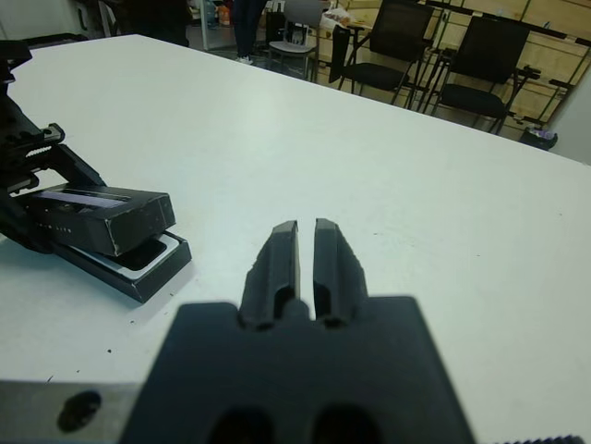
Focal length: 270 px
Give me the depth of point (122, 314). 0.185m
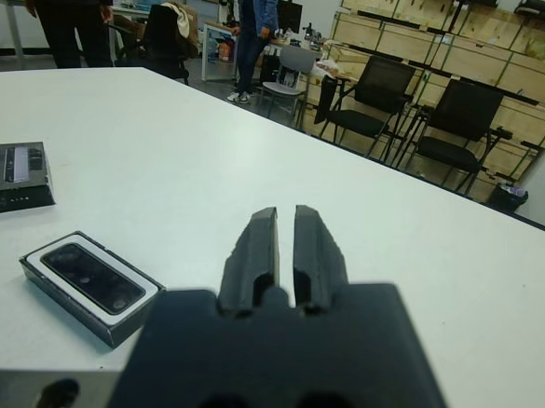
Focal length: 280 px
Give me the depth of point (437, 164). 2.359m
